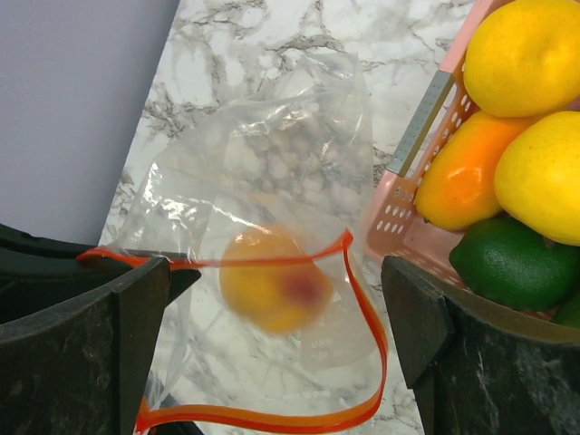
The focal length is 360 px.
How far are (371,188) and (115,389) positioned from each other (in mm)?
303

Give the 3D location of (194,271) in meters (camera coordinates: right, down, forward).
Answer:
(-0.055, 0.029, 0.200)

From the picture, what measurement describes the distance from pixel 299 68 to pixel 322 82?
1.49 inches

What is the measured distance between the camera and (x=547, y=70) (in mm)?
205

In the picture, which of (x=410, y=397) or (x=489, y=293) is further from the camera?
(x=410, y=397)

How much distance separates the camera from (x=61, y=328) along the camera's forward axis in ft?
0.26

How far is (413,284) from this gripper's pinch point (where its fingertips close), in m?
0.06

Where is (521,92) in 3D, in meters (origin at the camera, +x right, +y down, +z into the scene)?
(0.140, -0.077, 0.215)

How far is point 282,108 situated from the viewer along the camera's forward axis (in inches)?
16.72

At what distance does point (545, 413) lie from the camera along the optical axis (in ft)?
0.20

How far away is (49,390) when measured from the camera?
73 millimetres

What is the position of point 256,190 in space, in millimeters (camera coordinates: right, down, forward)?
(-43, -35, 439)

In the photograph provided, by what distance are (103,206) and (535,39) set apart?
2.143 feet

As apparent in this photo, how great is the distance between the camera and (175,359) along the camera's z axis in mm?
505

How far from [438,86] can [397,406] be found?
287mm

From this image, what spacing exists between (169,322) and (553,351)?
0.53 metres

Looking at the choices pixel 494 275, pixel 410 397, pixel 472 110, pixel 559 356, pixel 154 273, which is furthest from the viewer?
pixel 410 397

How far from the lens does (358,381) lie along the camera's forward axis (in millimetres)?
361

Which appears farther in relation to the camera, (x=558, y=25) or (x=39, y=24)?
(x=39, y=24)

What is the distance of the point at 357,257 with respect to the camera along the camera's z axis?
0.37m

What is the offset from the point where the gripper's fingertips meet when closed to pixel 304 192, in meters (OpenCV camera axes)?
(0.021, -0.048, 0.255)

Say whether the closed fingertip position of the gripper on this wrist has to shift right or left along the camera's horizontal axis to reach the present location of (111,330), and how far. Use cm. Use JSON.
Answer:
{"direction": "left", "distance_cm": 4.3}

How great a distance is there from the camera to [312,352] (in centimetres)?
39.0

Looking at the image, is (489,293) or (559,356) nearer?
(559,356)

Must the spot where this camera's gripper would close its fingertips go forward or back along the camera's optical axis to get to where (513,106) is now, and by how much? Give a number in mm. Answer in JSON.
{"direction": "forward", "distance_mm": 74}

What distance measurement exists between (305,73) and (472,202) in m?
0.24

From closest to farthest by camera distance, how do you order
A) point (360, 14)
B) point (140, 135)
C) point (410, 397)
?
point (410, 397), point (360, 14), point (140, 135)
